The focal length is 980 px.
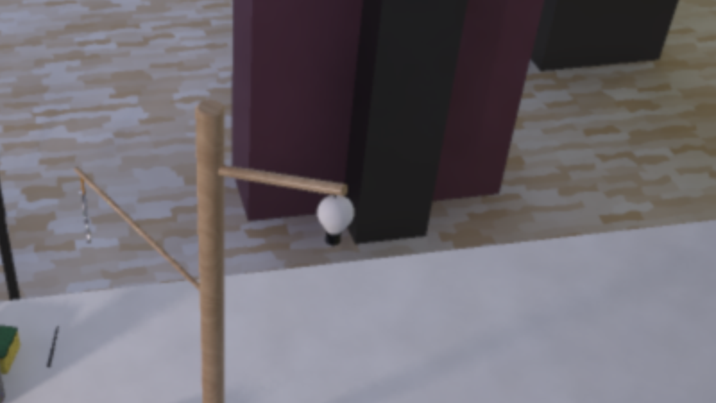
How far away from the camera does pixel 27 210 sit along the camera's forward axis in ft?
8.728

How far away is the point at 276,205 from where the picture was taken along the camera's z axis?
8.824 ft

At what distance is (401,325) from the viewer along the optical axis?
4.559ft

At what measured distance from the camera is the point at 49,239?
2.569 metres

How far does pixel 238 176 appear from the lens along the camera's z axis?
0.882 metres
